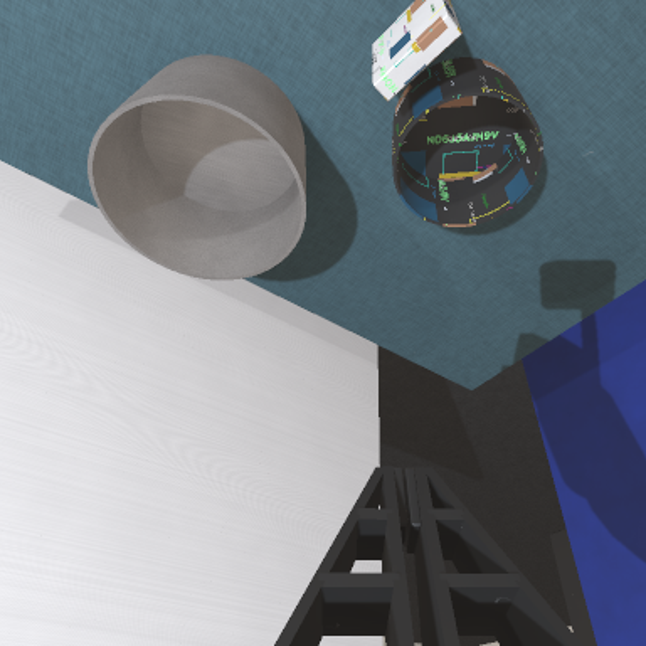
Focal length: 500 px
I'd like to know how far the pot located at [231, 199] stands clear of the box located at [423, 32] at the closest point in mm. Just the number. 69
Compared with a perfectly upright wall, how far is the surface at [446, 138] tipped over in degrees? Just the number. 90
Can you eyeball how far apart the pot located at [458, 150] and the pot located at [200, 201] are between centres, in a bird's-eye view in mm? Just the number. 192
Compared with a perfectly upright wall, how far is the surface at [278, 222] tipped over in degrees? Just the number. 5
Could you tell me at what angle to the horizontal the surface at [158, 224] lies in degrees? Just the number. 85
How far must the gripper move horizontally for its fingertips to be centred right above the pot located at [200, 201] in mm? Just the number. 157
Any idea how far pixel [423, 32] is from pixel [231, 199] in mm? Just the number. 227
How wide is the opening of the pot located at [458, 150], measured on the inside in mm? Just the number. 102
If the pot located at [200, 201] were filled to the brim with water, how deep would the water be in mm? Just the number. 82
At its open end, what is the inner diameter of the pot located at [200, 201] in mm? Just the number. 147
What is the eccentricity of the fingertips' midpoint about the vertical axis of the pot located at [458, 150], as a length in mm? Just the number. 100
